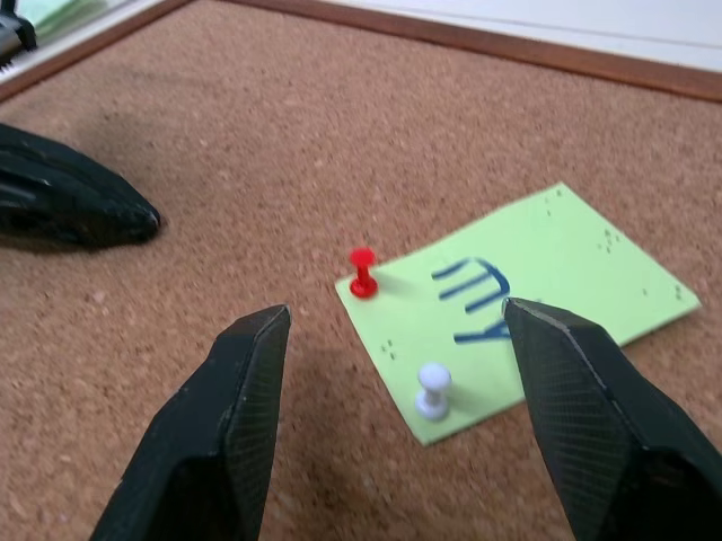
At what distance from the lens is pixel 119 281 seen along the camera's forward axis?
139 millimetres

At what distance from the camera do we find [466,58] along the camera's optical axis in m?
0.200

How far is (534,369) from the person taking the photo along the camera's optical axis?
0.306ft

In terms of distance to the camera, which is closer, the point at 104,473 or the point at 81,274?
the point at 104,473

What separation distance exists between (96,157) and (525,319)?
18.0 cm

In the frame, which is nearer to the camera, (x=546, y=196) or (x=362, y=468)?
(x=362, y=468)

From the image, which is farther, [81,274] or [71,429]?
[81,274]

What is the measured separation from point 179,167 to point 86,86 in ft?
0.341

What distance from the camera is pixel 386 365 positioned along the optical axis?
11.1cm

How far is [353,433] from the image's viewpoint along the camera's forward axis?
0.102m

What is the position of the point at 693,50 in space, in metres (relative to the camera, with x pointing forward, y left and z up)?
(0.202, -0.155, 0.102)

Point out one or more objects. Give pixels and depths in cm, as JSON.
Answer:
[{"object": "red pushpin", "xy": [361, 272], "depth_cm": 11.8}, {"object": "green note", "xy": [522, 292], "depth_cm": 11.8}, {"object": "white pushpin", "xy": [434, 389], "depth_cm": 9.3}]

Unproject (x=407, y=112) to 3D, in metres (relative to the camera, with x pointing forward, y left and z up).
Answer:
(0.178, -0.021, 0.064)

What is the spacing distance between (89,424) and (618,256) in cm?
14.6

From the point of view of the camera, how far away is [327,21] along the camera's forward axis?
0.796 feet

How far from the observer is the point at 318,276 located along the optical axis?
0.431 feet

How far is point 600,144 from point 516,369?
95 millimetres

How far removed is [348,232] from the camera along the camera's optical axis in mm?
141
